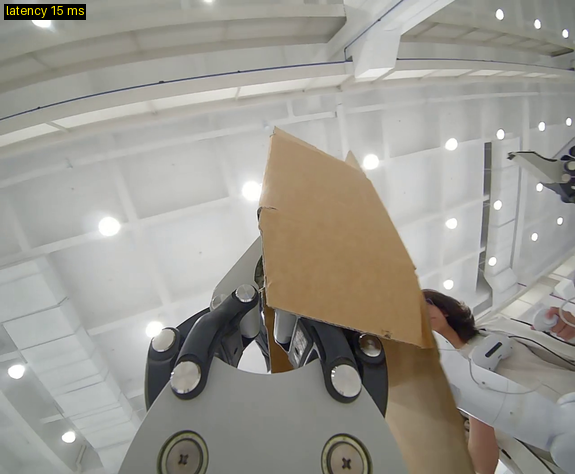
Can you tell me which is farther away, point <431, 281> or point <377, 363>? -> Out of point <431, 281> and point <377, 363>, the one further from the camera is point <431, 281>.
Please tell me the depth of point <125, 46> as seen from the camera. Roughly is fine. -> In this image, the depth of point <125, 46> is roughly 3.1 metres.
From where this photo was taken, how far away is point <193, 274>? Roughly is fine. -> Along the camera's viewing axis, point <193, 274> is 4.0 metres out.
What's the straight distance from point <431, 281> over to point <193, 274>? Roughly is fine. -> A string stretched from point <431, 281> to point <193, 274> would measure 5.8 metres.
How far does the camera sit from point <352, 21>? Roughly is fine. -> The distance between the camera and point <352, 21> comes out to 3.0 metres.
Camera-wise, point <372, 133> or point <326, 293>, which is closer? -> From the camera's viewpoint, the closer of point <372, 133> and point <326, 293> is point <326, 293>.
